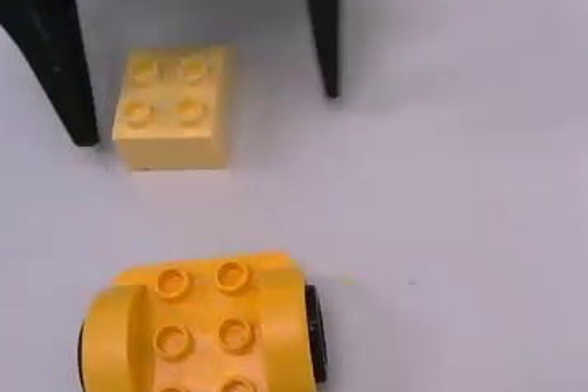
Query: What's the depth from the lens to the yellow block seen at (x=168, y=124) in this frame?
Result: 20.4 centimeters
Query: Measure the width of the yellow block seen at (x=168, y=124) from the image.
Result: 3.4 centimeters
